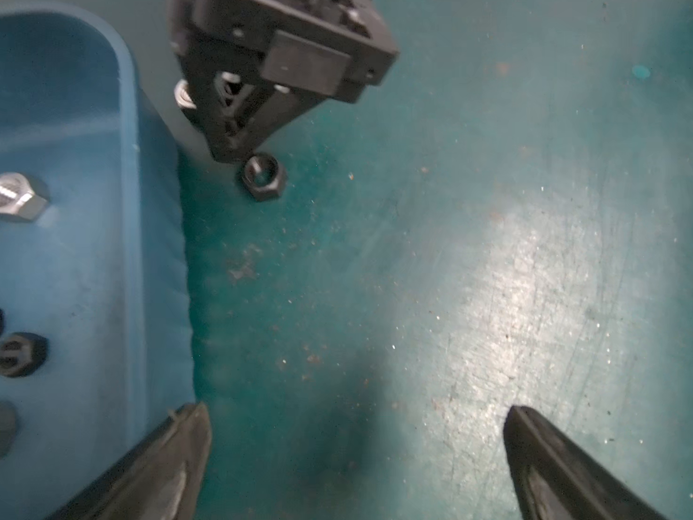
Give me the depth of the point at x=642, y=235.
approx. 7 in
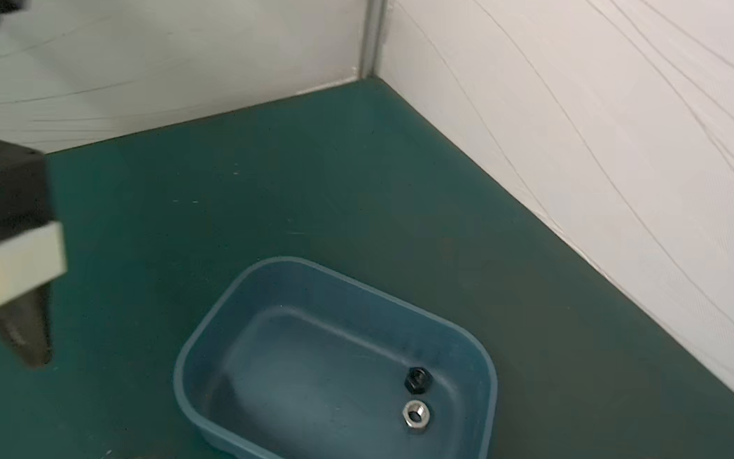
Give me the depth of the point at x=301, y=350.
approx. 19 in
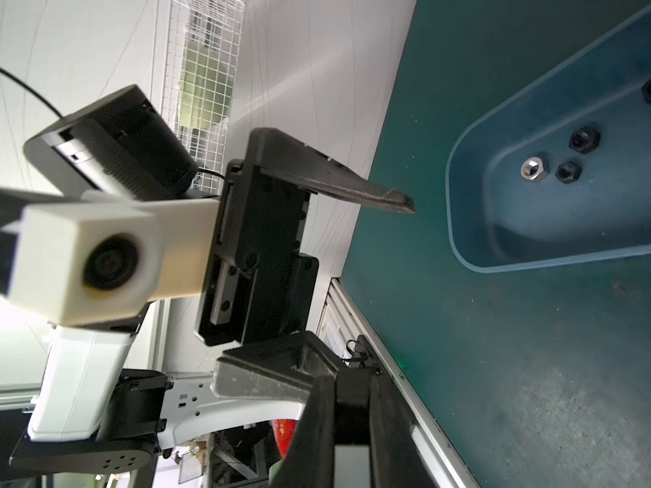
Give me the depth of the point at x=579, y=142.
approx. 10 in
